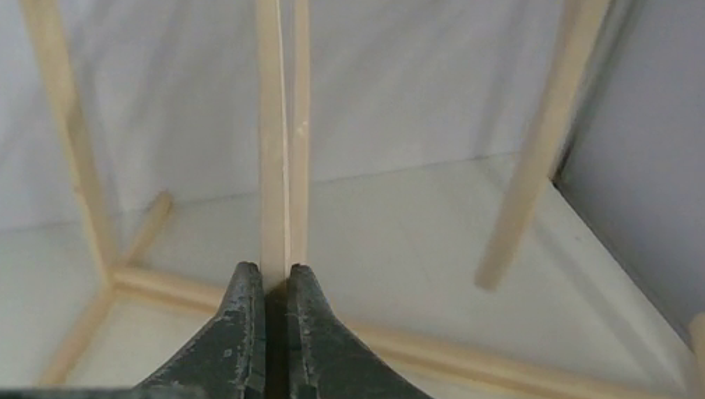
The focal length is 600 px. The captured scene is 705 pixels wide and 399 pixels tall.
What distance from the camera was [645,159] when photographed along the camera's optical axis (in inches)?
29.02

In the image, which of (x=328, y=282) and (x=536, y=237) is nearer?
(x=328, y=282)

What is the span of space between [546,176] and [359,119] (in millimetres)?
255

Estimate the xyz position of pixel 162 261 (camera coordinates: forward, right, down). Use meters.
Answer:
(0.647, -0.211, 0.069)

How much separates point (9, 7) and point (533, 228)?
1.990ft

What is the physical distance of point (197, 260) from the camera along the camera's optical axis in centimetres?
65.4

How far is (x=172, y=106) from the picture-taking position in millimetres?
623

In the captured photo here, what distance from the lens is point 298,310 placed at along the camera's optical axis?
4.30 inches

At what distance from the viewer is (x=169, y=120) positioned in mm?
633

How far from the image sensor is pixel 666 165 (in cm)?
71.1

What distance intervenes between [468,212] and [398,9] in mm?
261

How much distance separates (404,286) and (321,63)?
25.6cm

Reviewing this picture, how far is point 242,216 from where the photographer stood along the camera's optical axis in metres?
0.71

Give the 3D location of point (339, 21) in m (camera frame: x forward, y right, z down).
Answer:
(0.624, -0.015, -0.183)

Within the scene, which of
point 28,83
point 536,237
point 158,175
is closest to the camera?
point 28,83

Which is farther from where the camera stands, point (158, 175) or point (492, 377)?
point (158, 175)

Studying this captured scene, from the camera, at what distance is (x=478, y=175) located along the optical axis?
80.8 cm

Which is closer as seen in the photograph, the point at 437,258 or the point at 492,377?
the point at 492,377

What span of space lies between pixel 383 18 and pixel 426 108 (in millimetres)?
143

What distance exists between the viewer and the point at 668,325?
0.66m

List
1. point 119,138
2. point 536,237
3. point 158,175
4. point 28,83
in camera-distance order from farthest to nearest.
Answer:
point 536,237 > point 158,175 > point 119,138 > point 28,83

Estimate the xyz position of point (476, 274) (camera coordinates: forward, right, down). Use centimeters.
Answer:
(68.2, 13.4, 8.2)

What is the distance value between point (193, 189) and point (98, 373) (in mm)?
247
